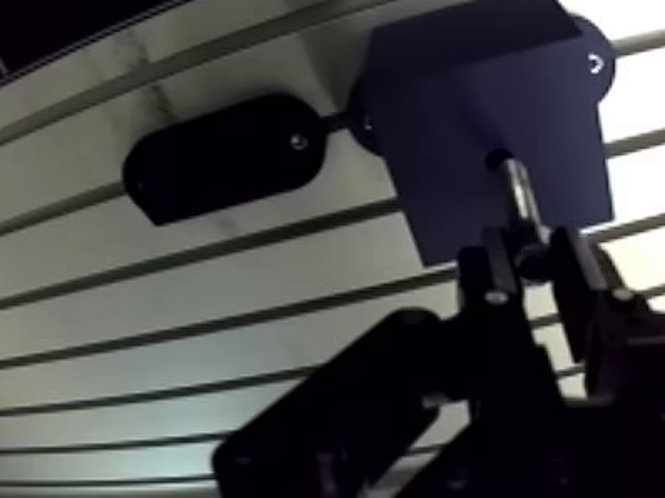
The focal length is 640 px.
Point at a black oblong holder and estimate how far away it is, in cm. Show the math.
Position in the image: (223, 157)
Edges: (211, 114), (240, 203)
Span in the image = √((240 − 211)² + (203 − 114)²) = 94 px
Actual span ≈ 4.4 cm
Distance from the camera = focal length × actual span ÷ span in the image = 640 × 4.4 ÷ 94 = 30.0 cm
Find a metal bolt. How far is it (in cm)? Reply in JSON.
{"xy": [515, 196], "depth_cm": 19.1}
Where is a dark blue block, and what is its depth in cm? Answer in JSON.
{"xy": [490, 104], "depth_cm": 20.7}
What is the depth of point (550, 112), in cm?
20.8
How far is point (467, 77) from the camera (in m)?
0.202
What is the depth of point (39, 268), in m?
0.330
